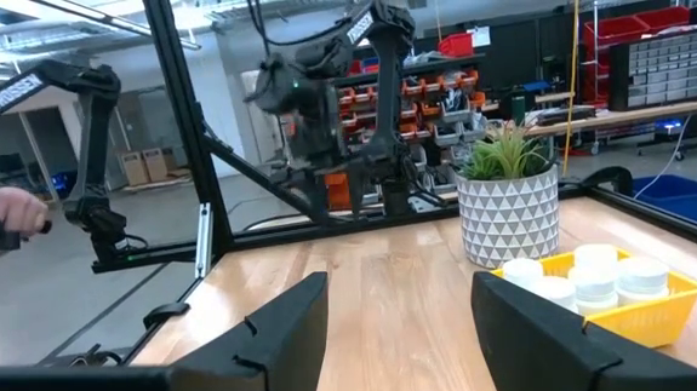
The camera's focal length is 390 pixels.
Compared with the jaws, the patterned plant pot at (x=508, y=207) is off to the right.
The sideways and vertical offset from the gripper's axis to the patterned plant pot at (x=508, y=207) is 0.174 metres right and 0.105 metres down.
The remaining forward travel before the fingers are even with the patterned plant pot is 0.376 metres.
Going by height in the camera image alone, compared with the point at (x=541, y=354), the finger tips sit higher.
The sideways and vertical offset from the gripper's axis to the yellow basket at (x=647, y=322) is 0.222 metres right and 0.135 metres down.
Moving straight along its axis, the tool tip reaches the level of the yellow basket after 0.172 metres.
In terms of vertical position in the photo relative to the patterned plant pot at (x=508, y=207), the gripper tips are further down.
